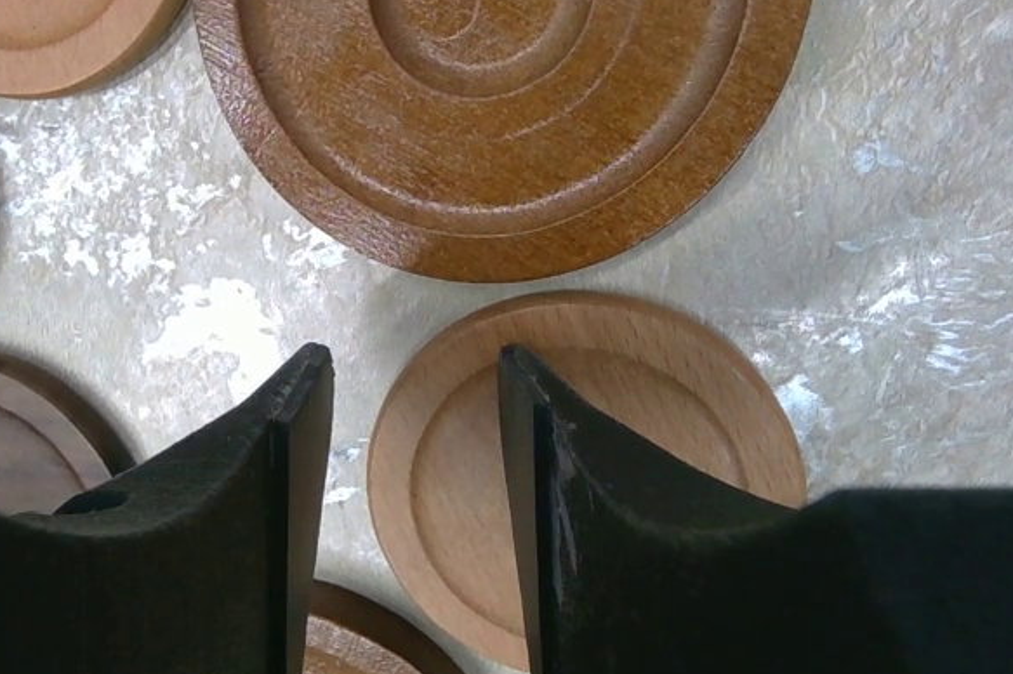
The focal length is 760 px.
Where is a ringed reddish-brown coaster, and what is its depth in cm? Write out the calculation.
Position in the image: (503, 25)
Opposite edges: (207, 66), (789, 66)
Span in pixels = 789 − 207 = 582 px
Real span ≈ 10.5 cm
Distance from the camera = focal length × real span / span in pixels = 760 × 10.5 / 582 = 13.7 cm
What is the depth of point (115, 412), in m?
0.183
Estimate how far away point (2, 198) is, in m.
0.175
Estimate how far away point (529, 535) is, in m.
0.107
